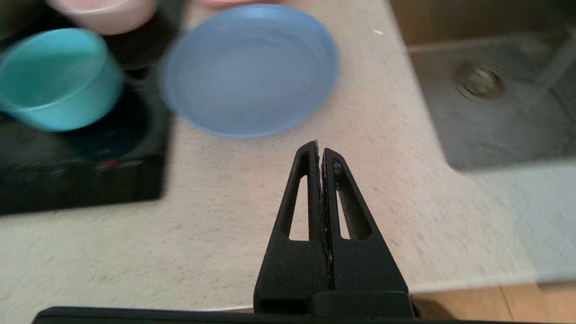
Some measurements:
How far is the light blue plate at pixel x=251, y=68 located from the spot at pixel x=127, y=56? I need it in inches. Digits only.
7.8
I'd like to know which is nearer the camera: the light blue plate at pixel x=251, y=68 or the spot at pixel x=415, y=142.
spot at pixel x=415, y=142
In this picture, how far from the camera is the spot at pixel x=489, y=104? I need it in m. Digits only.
0.345
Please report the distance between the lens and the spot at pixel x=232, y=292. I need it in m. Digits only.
0.274
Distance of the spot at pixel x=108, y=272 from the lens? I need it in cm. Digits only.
29.5
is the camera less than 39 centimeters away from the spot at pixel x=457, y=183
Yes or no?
yes
